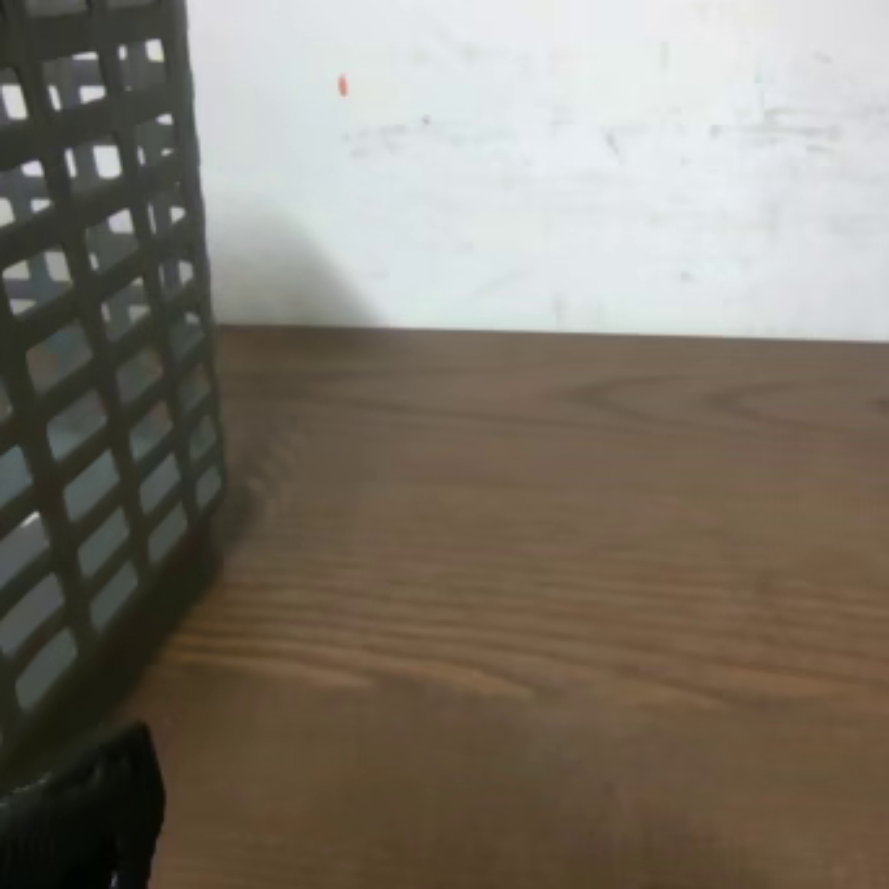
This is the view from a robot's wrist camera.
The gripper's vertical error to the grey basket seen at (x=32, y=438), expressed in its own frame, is 1 in down.
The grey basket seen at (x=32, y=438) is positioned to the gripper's left.
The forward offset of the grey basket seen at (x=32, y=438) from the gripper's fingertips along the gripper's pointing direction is 6 in.
